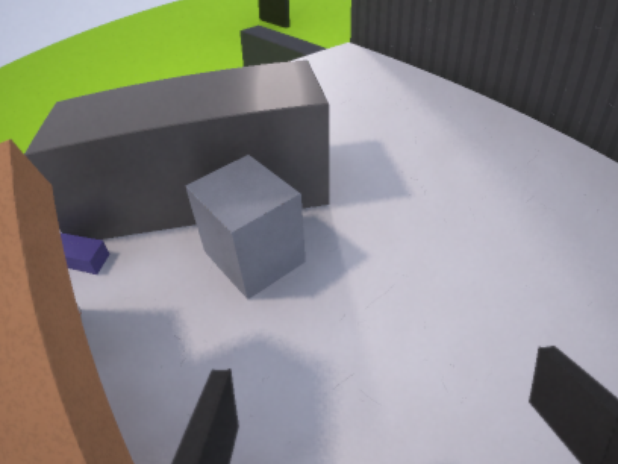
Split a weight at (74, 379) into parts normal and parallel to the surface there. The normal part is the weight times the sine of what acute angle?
Roughly 0 deg.
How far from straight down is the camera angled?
Roughly 45 deg.
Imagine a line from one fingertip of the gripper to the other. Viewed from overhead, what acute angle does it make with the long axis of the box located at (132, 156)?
Roughly 10 deg.
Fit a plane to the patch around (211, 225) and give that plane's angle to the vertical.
Roughly 1 deg.
